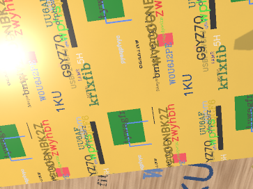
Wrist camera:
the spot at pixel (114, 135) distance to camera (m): 0.216
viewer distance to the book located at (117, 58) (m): 0.196
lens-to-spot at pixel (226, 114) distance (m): 0.203
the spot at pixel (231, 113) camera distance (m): 0.202
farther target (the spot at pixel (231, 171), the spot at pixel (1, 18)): spot at pixel (231, 171)
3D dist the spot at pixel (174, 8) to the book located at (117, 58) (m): 0.047
